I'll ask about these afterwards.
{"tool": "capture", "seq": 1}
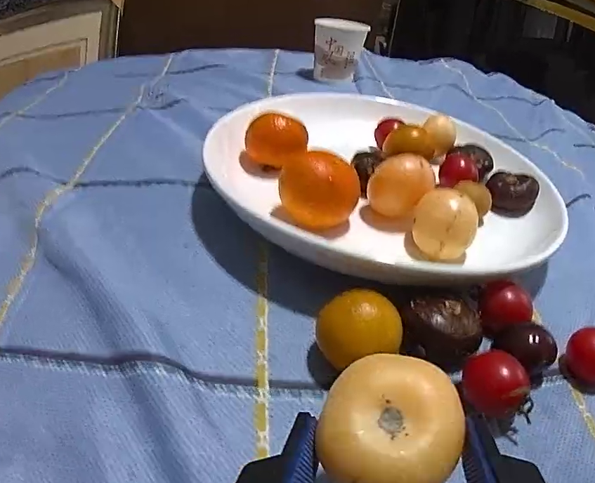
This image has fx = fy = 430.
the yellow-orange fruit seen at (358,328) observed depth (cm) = 16.7
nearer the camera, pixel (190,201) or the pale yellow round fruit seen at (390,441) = pale yellow round fruit seen at (390,441)
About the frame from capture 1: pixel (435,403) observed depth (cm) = 10.2
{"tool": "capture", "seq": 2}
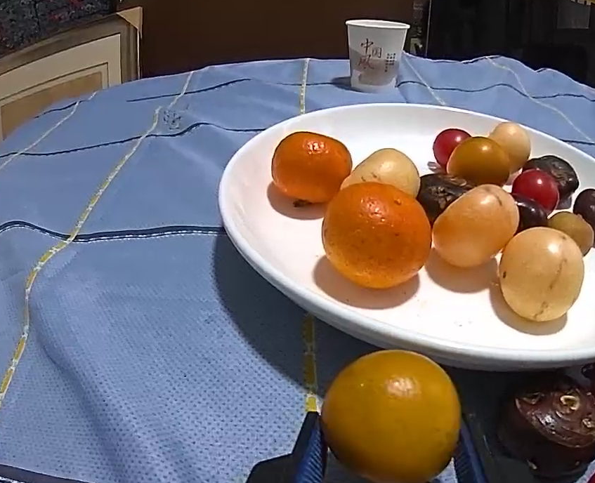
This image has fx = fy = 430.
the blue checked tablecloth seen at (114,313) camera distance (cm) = 19.5
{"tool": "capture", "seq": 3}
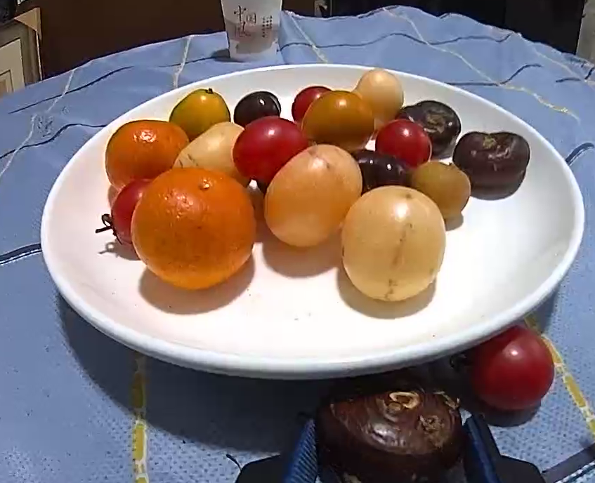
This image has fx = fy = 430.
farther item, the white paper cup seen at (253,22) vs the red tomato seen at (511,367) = white paper cup
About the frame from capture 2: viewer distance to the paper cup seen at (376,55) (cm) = 45.2
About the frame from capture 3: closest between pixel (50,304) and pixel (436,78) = pixel (50,304)
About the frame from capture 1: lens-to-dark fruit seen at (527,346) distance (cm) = 17.3
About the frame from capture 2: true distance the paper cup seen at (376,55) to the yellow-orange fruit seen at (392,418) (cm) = 44.6
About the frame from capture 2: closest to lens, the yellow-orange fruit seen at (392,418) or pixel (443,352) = yellow-orange fruit seen at (392,418)
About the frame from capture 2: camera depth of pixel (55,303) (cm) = 19.6
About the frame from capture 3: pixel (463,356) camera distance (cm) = 12.5
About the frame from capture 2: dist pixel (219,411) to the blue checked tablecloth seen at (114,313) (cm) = 8.0
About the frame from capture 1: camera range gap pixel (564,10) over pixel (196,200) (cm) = 93.9
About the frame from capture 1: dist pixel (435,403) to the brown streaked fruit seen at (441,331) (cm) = 8.6
